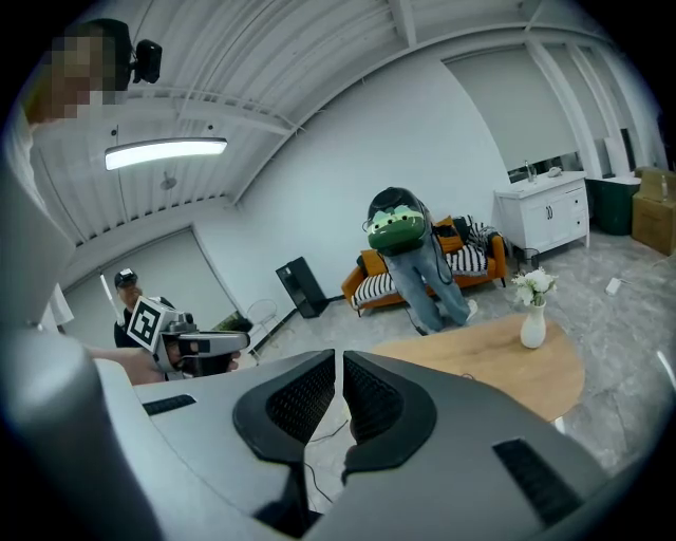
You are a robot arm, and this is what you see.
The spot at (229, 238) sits two hundred sixty-one centimetres from the camera.
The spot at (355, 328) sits one hundred eighty-nine centimetres from the camera.
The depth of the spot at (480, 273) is one hundred twelve centimetres.
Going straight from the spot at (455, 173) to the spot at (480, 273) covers one hundred fifteen centimetres.
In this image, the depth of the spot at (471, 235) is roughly one hundred forty-three centimetres.
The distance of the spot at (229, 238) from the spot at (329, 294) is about two hundred fifteen centimetres.
